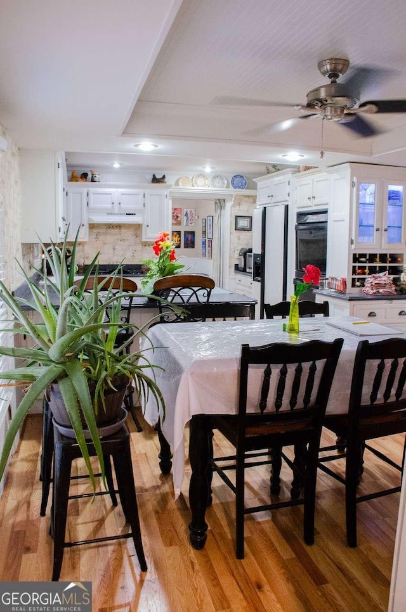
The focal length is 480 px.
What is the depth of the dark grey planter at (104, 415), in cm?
179.7
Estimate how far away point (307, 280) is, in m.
2.582
